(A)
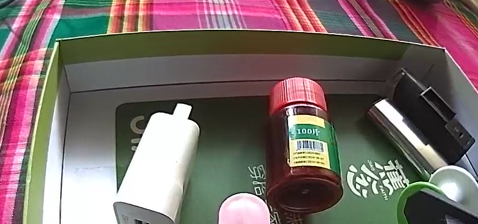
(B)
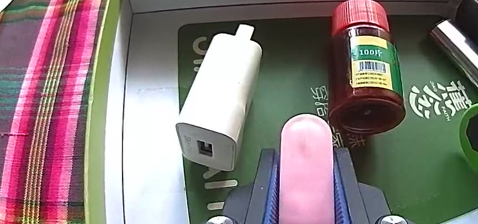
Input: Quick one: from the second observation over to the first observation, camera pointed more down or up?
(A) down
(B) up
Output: (B) up
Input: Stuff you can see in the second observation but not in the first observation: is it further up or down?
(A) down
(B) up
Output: (A) down
